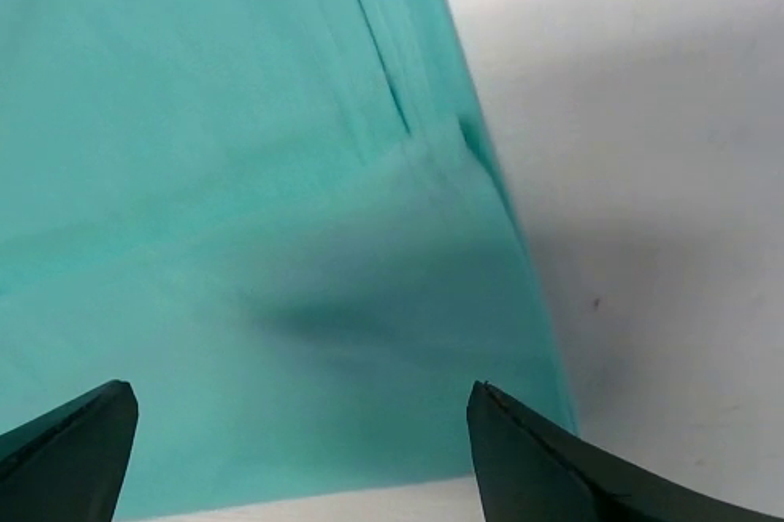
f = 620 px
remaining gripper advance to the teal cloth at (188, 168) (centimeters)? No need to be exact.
8
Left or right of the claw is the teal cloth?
left
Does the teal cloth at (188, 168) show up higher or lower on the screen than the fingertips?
higher
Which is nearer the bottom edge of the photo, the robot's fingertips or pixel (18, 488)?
pixel (18, 488)
